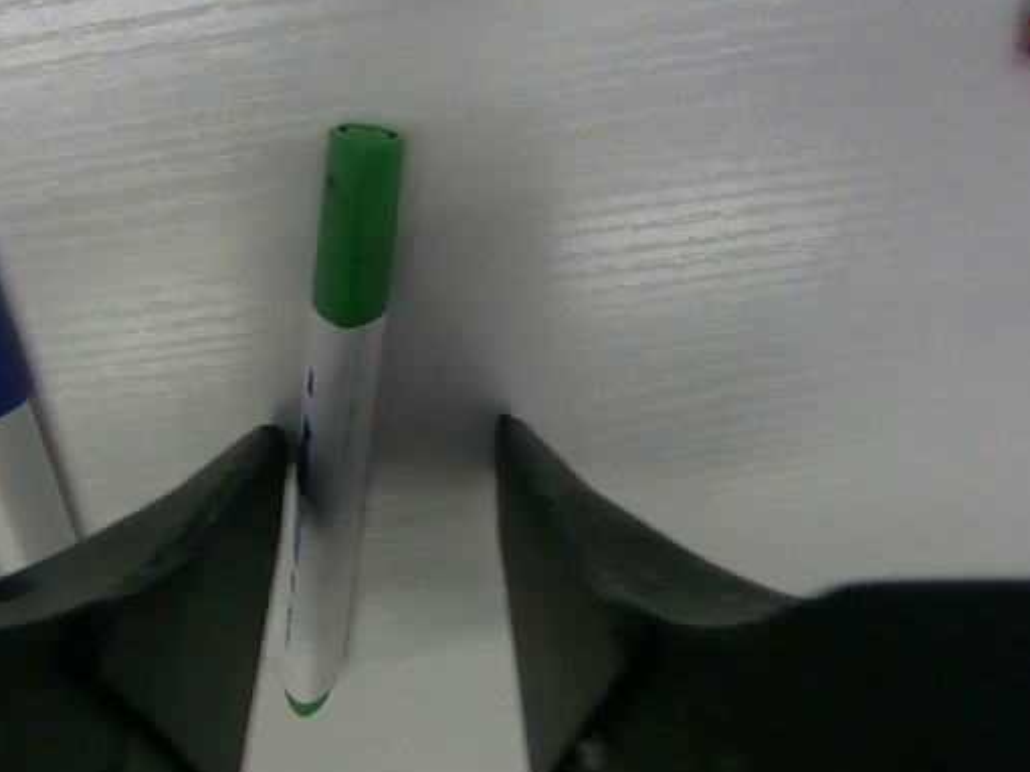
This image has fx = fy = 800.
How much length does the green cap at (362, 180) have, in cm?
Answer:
3.1
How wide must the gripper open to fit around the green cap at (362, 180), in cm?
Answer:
1.1
